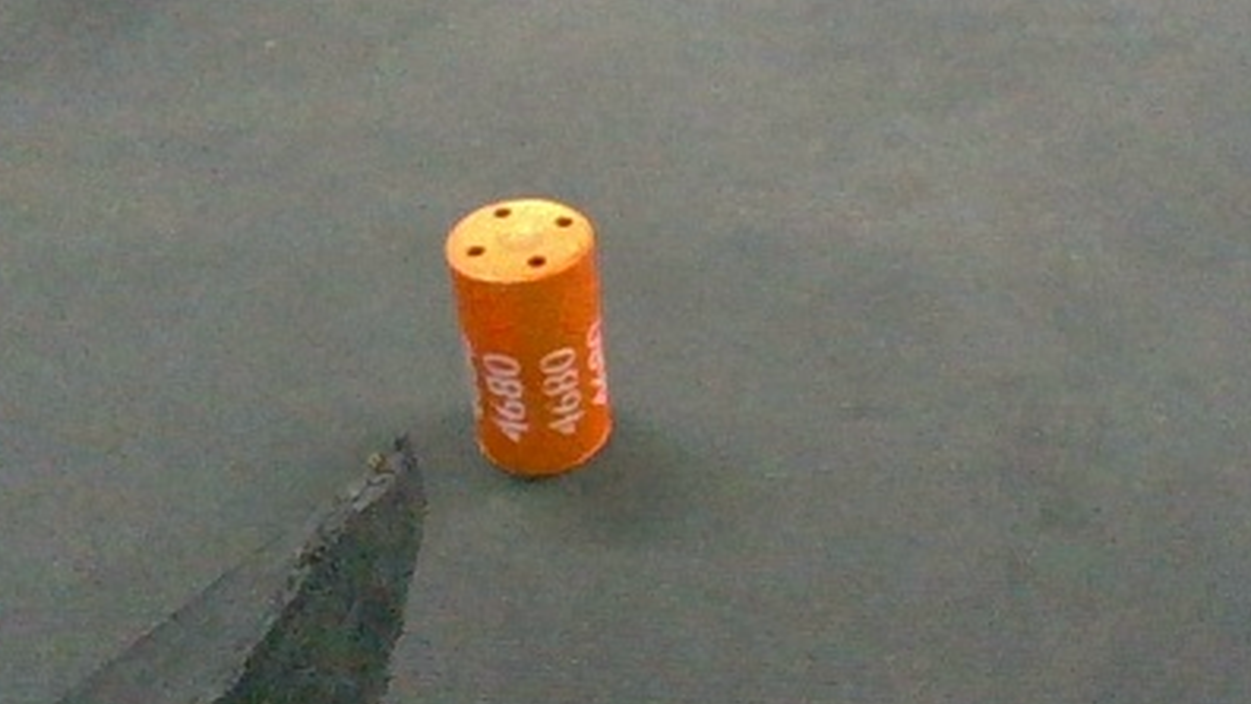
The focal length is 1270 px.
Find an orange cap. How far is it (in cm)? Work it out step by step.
Pixel: (532, 336)
Edge pixels: (516, 199), (541, 476)
Span in pixels = sqrt((541 - 516)**2 + (476 - 199)**2) = 278 px
Actual span ~ 9.1 cm
Distance from the camera = focal length * actual span / span in pixels = 1270 * 9.1 / 278 = 41.6 cm
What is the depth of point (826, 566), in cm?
38.7
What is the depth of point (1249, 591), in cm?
38.1
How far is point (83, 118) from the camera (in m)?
0.640
